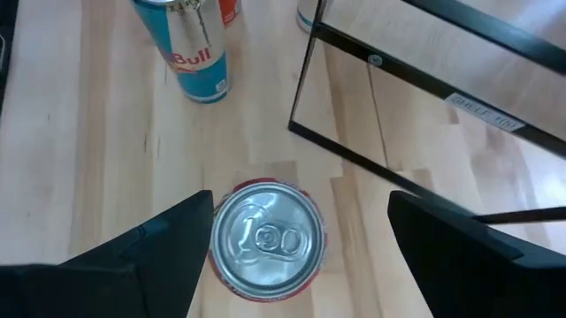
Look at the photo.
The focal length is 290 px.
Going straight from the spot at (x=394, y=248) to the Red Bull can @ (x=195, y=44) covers 23.6 cm.
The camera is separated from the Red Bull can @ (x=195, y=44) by 19.6 cm.
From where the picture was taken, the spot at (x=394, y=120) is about 29.1 cm away.
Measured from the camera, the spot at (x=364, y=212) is 26.5 cm away.
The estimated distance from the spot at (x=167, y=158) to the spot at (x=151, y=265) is 22.0 cm.
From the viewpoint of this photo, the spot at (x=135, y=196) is 25.6 cm away.
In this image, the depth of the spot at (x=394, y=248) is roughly 25.8 cm.
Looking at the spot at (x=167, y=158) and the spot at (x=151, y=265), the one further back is the spot at (x=167, y=158).
